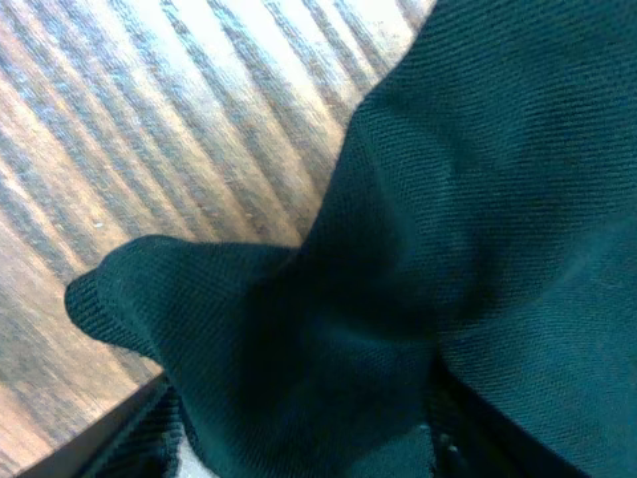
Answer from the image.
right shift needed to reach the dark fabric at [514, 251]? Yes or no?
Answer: yes
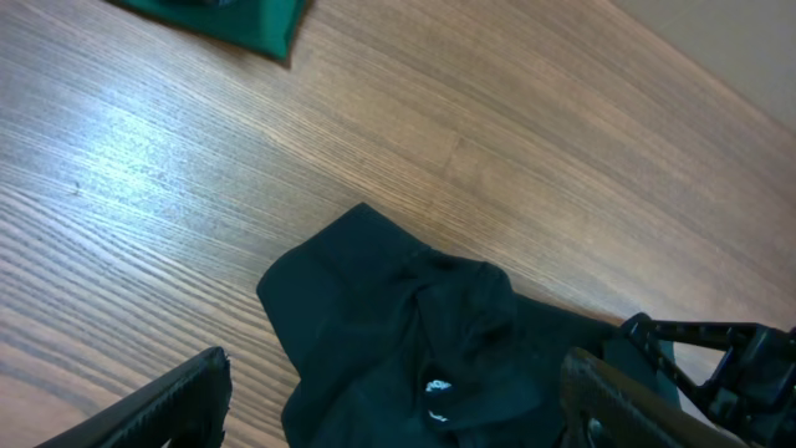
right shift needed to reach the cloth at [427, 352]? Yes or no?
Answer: yes
